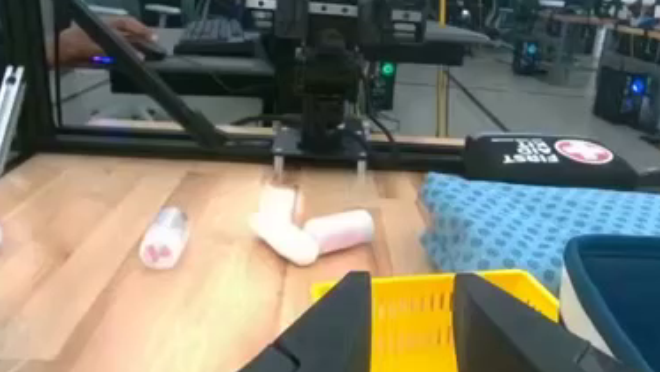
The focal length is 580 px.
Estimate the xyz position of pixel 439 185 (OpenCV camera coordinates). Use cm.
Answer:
(10.1, -0.1, 51.8)

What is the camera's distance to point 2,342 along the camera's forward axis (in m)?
0.387

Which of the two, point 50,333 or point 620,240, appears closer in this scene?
point 620,240

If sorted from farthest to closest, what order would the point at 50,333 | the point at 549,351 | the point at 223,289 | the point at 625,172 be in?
the point at 625,172 → the point at 223,289 → the point at 50,333 → the point at 549,351

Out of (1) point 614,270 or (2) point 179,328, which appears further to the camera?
(2) point 179,328

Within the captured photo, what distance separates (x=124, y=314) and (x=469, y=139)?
1.545 feet

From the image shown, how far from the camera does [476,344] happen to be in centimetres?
8.6

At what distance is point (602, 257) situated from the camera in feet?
0.870

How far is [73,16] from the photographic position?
704 mm

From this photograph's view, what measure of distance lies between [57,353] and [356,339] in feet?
1.175

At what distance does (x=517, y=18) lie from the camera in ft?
15.975

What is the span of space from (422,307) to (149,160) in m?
0.475

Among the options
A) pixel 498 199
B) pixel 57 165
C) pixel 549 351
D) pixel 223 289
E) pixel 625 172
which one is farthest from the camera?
pixel 57 165

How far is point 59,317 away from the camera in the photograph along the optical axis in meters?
0.415

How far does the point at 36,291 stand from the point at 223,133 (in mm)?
375

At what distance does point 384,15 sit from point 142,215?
1.017ft

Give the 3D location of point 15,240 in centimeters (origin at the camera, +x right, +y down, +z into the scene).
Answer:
(-27.6, 4.8, 52.1)

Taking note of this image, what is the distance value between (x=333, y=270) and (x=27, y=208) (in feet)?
1.045

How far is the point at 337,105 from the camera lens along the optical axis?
73.7cm

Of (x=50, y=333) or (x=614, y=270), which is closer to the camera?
(x=614, y=270)

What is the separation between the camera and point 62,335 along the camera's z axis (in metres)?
0.395

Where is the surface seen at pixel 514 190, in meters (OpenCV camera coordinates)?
(0.177, 0.004, 0.541)

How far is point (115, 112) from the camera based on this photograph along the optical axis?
0.926 meters
